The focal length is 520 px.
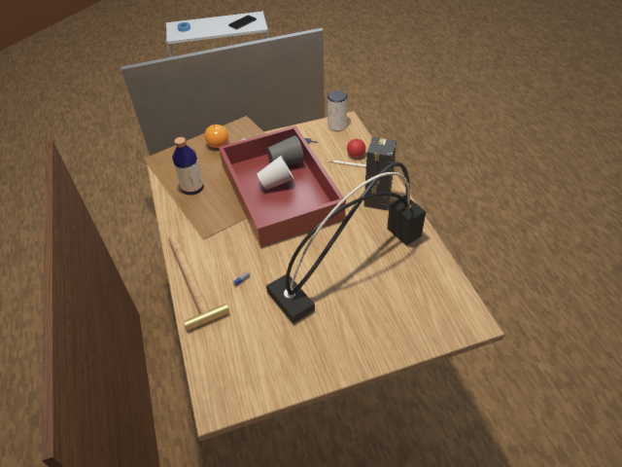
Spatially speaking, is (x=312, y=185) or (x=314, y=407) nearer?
(x=312, y=185)

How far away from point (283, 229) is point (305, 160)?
32.6cm

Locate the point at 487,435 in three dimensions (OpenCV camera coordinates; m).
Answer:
(0.640, 0.732, 1.903)

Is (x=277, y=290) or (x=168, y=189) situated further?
(x=168, y=189)

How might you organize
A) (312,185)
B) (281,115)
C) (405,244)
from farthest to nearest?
(281,115) > (312,185) > (405,244)

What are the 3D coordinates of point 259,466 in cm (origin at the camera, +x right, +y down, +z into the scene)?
(-18.4, 82.4, 185.7)

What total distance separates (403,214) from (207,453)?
1163 mm

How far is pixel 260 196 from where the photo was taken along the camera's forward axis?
159.0cm

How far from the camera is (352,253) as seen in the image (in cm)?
143.5

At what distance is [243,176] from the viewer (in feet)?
5.418

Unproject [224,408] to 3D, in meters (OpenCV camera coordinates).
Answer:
(-0.191, 0.384, 1.153)

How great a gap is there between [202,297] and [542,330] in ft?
5.009

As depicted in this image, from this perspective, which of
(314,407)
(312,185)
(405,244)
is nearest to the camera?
(405,244)

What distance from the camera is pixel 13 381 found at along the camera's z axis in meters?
2.107

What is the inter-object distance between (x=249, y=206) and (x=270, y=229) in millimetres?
95

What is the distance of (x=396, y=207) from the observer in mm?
1402

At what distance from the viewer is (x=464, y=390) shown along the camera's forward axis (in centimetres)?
202.0

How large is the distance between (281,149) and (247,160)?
0.148 metres

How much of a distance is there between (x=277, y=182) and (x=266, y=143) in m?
0.187

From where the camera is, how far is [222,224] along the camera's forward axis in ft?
4.989

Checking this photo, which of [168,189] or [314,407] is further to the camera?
[314,407]

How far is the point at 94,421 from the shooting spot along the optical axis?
1259 mm

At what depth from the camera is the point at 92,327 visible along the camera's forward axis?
1.473m
